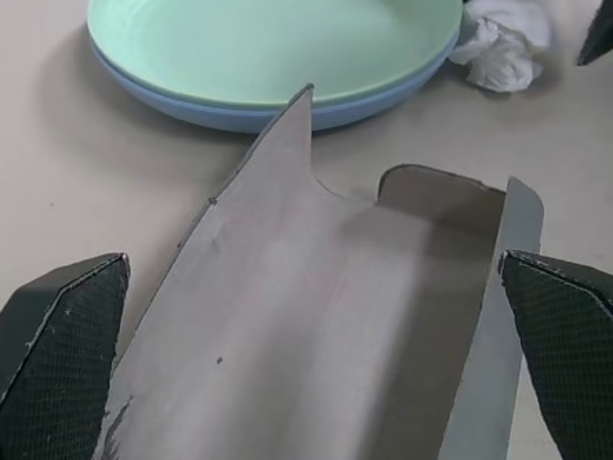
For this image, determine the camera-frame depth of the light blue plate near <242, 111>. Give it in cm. 22.5cm
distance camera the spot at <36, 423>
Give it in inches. 2.5in
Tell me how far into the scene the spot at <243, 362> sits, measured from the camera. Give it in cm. 17.6cm
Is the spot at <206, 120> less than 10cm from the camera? No
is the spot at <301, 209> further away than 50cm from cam No
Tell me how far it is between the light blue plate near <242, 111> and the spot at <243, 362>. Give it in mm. 105mm
